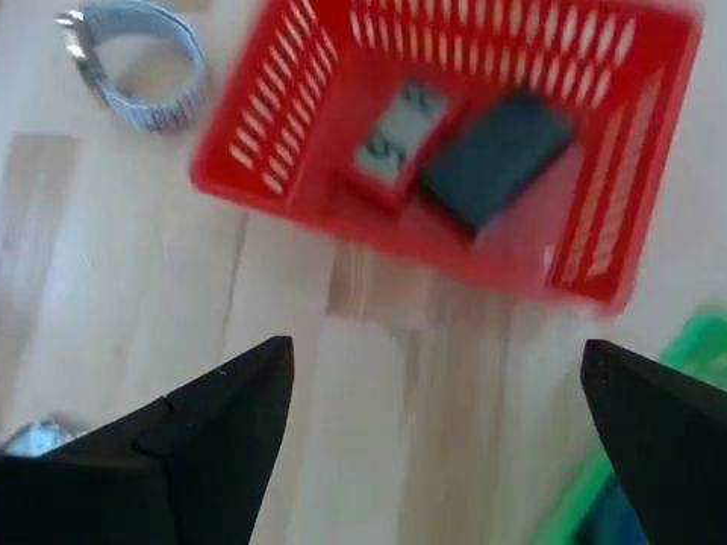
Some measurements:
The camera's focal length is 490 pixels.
If the flat black rectangle were shoved to the right across the picture, would it head toward the edge or the middle?
Options: the edge | the middle
the edge

Which image half, right or left, should the arm drop a lid in so it shares a side with the flat black rectangle?
Options: left | right
right

